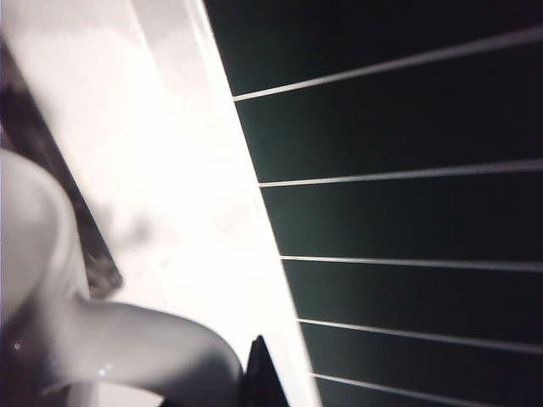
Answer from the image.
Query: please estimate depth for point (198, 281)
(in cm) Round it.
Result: 36
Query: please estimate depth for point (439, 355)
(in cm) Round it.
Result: 34
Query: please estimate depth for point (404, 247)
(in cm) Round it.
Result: 31
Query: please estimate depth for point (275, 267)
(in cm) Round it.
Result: 37
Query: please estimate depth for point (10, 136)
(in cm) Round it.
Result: 21
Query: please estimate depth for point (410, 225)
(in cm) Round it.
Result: 30
